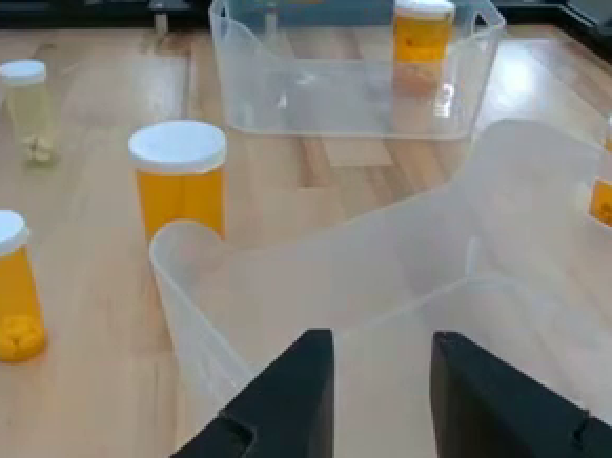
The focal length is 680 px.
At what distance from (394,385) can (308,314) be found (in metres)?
0.052

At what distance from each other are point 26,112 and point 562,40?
547mm

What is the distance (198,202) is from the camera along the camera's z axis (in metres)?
0.322

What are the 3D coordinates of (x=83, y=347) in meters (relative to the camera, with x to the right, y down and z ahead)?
(-0.097, 0.052, 0.301)

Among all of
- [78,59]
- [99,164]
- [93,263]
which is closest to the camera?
[93,263]

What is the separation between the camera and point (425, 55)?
50.6 centimetres

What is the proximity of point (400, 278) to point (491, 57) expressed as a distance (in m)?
0.203

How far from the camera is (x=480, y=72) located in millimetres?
460

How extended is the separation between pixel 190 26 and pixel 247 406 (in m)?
0.671

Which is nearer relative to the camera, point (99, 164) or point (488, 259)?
point (488, 259)

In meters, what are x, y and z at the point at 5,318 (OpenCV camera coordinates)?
(-0.124, 0.037, 0.283)

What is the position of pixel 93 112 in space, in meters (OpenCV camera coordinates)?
(-0.159, -0.088, 0.518)

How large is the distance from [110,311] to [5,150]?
0.654ft

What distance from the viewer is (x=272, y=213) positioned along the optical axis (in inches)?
15.83

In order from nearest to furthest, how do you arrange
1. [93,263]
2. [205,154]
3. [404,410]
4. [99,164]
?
[404,410], [205,154], [93,263], [99,164]

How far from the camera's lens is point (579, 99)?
22.58 inches

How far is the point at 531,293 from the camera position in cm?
34.6

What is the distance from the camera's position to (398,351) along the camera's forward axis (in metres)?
0.304

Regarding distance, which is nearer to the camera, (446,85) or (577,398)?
(577,398)

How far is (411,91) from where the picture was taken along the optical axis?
46.3 cm

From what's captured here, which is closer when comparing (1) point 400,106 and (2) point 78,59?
(1) point 400,106

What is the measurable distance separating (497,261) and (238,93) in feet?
0.701

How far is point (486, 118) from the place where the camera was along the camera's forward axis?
530 mm
